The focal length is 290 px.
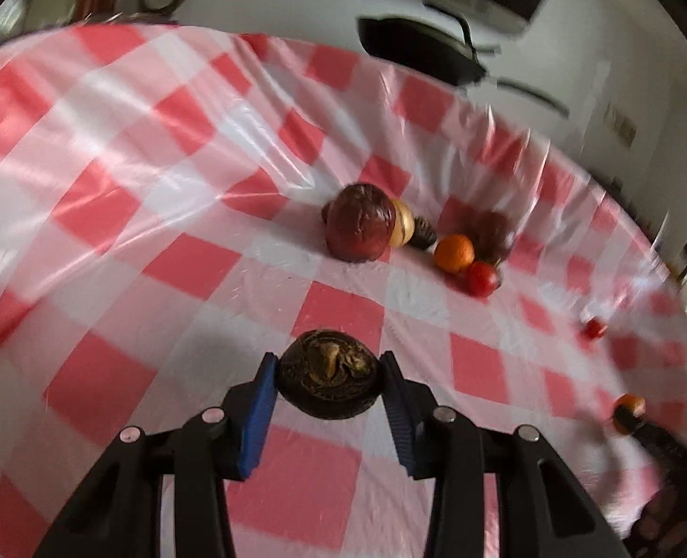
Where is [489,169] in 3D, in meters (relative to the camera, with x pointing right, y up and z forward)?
(0.175, 0.132, 0.299)

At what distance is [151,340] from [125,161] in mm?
134

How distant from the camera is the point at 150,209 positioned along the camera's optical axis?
0.18 metres

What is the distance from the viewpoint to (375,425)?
5.56 inches

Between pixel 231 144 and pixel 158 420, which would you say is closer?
pixel 158 420

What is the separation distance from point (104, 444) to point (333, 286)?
7.14 inches

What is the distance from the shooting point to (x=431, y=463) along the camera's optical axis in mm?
63

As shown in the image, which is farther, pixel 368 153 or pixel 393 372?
pixel 368 153

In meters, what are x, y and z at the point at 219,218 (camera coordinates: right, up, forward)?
(-0.108, 0.053, 0.233)

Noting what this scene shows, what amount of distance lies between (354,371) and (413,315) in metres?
0.12

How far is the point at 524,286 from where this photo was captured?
33.1cm

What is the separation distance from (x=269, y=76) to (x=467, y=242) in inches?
11.33

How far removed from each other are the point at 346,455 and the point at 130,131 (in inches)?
9.81

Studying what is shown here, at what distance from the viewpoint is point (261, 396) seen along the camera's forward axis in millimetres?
88

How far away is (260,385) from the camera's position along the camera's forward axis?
0.09 meters

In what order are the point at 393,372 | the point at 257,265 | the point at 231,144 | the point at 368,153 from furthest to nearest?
the point at 368,153, the point at 231,144, the point at 257,265, the point at 393,372

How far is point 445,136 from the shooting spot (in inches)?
11.49

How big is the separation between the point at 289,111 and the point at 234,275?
0.707 ft

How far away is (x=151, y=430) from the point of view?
100mm

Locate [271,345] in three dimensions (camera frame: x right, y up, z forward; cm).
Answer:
(-4.1, -3.8, 16.0)

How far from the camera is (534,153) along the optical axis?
26.7cm

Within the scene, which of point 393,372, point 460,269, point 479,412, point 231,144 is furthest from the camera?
point 460,269

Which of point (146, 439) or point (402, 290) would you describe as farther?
point (402, 290)
